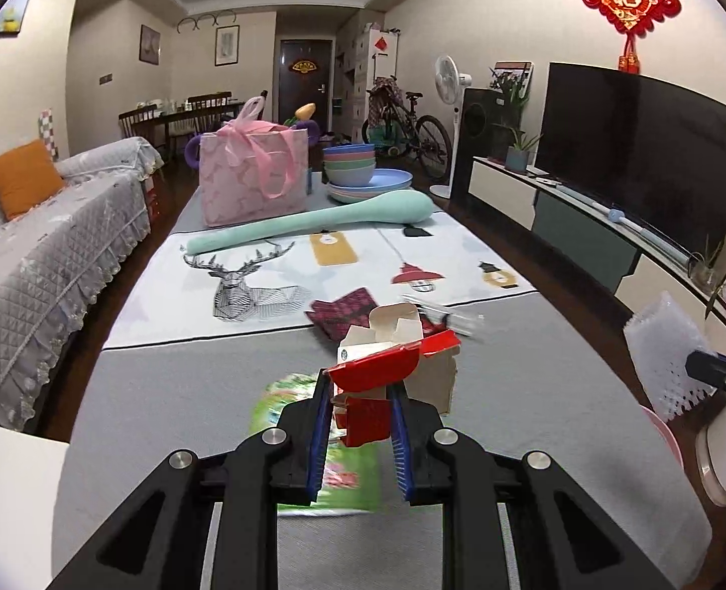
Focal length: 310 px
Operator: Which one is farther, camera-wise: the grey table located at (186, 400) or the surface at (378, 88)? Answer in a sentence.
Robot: Of the grey table located at (186, 400) and the surface at (378, 88), the camera is farther from the surface at (378, 88).
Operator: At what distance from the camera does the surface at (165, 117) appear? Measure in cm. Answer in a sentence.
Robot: The distance between the lens and the surface at (165, 117) is 243 centimetres.
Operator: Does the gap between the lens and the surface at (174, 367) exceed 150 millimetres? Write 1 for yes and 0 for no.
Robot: 1
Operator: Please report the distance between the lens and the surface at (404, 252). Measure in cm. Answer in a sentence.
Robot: The camera sees the surface at (404, 252) at a depth of 49 centimetres.
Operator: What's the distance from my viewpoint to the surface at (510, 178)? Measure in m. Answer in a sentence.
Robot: The estimated depth of the surface at (510, 178) from the camera is 1.41 metres.
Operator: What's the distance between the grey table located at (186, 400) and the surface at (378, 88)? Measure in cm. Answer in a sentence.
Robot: The segment joining the grey table located at (186, 400) and the surface at (378, 88) has a length of 335 centimetres.
